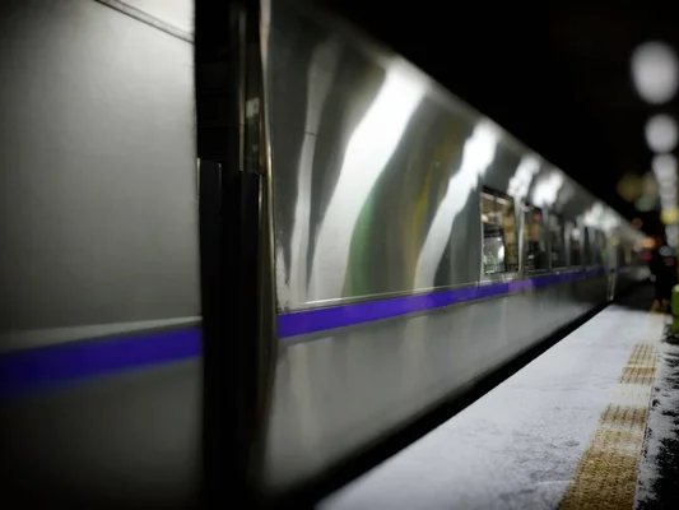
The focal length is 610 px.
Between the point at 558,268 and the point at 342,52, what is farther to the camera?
the point at 558,268

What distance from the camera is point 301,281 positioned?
11.1ft

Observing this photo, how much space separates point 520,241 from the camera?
26.1ft

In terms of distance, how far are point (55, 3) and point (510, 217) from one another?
6.32m

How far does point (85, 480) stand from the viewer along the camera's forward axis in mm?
2290

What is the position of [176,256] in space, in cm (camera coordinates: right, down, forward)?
(-74, 1, 275)

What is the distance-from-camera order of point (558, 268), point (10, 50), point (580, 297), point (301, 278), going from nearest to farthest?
1. point (10, 50)
2. point (301, 278)
3. point (558, 268)
4. point (580, 297)

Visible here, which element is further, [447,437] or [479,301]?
[479,301]

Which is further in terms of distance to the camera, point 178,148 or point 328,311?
point 328,311

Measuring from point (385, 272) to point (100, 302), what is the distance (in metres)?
2.33

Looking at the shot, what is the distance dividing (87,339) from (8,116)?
84cm

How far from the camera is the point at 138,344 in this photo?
8.21 feet

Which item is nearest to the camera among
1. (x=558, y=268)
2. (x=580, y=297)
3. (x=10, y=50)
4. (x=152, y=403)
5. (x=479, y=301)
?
(x=10, y=50)

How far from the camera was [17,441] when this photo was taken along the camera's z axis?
207cm

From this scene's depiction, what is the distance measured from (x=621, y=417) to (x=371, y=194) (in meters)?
2.78

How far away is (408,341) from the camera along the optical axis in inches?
184

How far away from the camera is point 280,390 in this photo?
10.5 feet

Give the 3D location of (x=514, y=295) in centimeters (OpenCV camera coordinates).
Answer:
(218, 50, 761)

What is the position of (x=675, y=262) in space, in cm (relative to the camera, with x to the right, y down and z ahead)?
(967, 20, 1752)

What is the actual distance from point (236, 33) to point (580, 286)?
11212 mm

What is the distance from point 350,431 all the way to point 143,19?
2626 mm

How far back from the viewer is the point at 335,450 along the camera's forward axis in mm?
3707

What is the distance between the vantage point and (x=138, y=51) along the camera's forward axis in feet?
8.56
